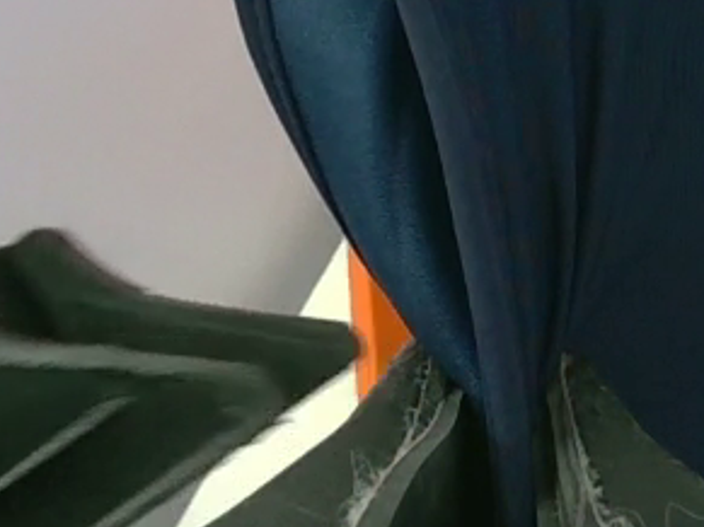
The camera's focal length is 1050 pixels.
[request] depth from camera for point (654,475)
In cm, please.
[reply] 9.1 cm
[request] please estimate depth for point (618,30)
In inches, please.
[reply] 4.9 in
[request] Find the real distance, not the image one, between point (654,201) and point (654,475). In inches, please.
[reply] 1.9 in
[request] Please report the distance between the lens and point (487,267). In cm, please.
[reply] 10.3 cm
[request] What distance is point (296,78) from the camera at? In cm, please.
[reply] 12.6 cm
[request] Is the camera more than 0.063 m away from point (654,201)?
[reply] Yes
